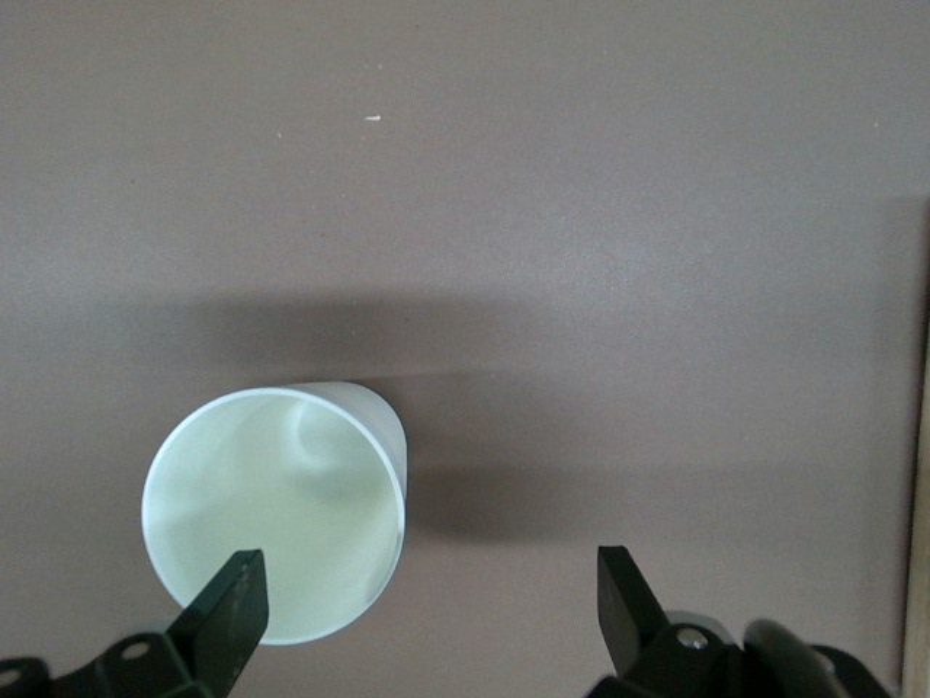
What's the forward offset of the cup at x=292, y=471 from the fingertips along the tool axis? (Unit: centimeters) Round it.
7
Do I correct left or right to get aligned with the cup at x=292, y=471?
left
